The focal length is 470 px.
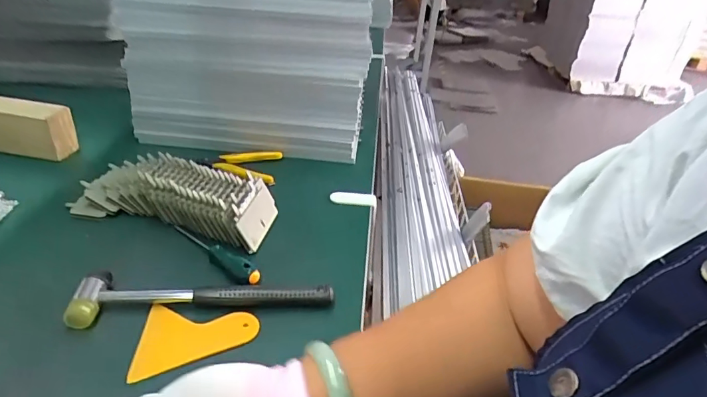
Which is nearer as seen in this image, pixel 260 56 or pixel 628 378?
pixel 628 378

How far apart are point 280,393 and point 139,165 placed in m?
0.410

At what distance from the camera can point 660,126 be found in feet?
0.809

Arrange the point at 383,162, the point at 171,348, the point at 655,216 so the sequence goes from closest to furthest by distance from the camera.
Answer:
1. the point at 655,216
2. the point at 171,348
3. the point at 383,162

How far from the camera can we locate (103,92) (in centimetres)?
84.8

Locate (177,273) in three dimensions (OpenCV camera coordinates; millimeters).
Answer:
(-187, 80, 495)

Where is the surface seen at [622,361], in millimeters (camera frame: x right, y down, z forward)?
(110, 67, 191)

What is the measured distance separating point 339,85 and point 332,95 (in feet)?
0.054

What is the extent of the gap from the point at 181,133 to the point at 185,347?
1.301 ft

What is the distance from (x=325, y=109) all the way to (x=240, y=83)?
123 mm

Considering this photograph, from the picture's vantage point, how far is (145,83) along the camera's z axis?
669 millimetres

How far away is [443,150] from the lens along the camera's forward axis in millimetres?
1144

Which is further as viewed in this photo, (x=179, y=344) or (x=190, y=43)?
(x=190, y=43)

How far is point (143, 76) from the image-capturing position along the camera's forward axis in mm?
661

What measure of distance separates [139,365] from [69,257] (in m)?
0.188

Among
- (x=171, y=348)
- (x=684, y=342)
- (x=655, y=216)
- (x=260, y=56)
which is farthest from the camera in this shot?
(x=260, y=56)

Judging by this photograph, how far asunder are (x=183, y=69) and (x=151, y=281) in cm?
31.7

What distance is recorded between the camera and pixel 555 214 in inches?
11.37

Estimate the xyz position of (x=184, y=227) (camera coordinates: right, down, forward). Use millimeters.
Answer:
(-195, 33, 537)

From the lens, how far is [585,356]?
8.24 inches

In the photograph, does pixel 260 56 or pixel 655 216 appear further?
pixel 260 56

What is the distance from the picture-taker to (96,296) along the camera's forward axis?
43.4 cm

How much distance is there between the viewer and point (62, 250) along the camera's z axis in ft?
1.660
